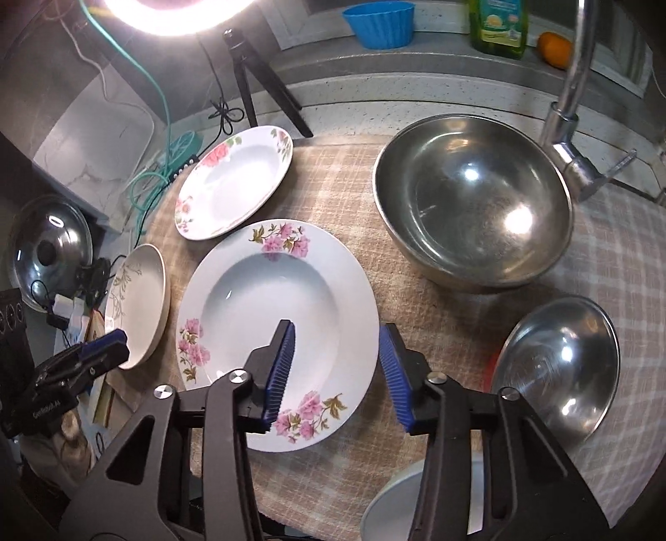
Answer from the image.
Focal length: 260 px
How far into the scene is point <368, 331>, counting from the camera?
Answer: 173mm.
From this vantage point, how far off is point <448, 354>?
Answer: 174mm.
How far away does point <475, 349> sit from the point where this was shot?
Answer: 168mm.
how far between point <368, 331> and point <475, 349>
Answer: 87mm.
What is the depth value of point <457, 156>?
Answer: 181mm.
